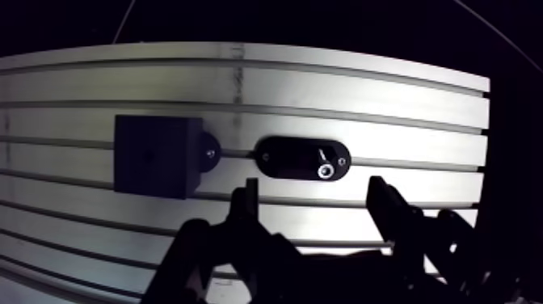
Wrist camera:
[INFO] estimated depth of the small shiny bolt at (325, 171): 30 centimeters
[INFO] viewer distance to the spot at (348, 183): 34 centimeters
[INFO] the black oval holder at (303, 158) observed depth: 33 centimeters
[INFO] measured depth of the dark blue block at (153, 154): 27 centimeters
[INFO] the spot at (427, 114) distance to camera: 33 centimeters
[INFO] range to the spot at (420, 199): 34 centimeters
[INFO] the spot at (269, 85) camera range: 33 centimeters
